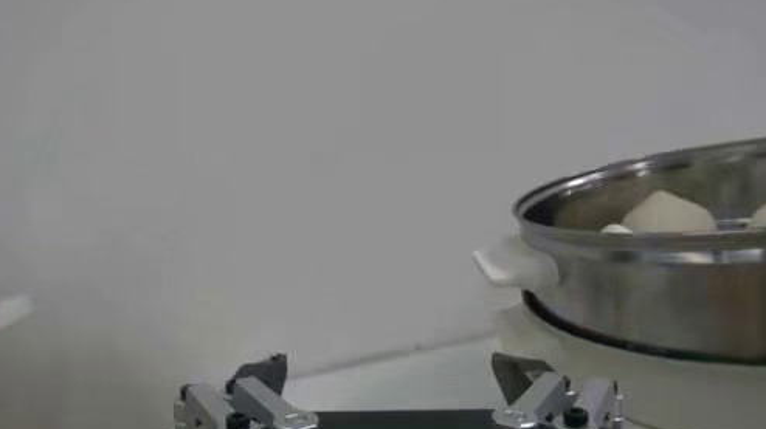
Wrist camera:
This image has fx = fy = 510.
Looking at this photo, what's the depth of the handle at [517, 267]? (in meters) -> 0.35
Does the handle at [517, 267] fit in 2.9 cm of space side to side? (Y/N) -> N.
